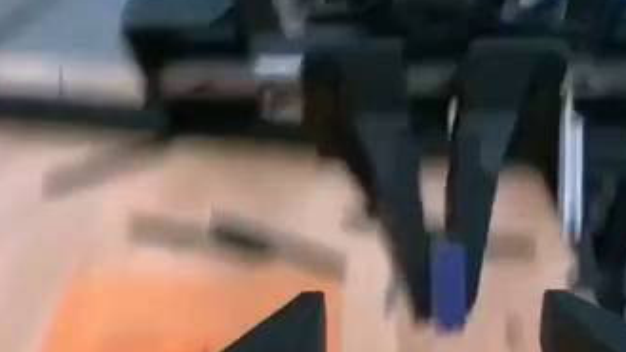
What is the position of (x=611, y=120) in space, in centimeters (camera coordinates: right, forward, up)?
(10.5, 20.8, 2.0)

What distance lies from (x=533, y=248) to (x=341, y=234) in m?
0.197

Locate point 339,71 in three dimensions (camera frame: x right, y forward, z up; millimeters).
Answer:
(8, 176, 29)

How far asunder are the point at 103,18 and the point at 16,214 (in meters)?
2.980

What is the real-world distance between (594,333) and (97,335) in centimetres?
46.8

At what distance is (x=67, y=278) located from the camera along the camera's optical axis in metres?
0.541

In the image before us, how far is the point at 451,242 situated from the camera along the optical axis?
0.151 metres

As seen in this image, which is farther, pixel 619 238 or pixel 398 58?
pixel 619 238

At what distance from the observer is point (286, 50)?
0.189 meters

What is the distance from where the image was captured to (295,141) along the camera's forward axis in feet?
2.437

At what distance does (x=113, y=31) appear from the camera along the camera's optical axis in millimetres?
3208

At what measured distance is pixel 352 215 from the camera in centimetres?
63.7

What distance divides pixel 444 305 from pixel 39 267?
48.6 centimetres

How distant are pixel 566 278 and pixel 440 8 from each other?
1.524 feet

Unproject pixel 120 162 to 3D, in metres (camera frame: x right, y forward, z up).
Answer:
(-0.205, 0.695, 0.013)

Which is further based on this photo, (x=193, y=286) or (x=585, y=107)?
(x=193, y=286)

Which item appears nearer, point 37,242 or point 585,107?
point 585,107

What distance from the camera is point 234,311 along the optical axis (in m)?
0.516

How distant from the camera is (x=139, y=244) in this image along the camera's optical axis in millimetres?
582

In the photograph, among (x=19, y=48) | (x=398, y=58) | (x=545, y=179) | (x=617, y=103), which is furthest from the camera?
(x=19, y=48)

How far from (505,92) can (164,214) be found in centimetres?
49.9

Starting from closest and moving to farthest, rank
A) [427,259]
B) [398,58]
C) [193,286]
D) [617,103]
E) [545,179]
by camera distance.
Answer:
[427,259], [398,58], [617,103], [193,286], [545,179]

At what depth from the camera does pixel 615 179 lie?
708 mm
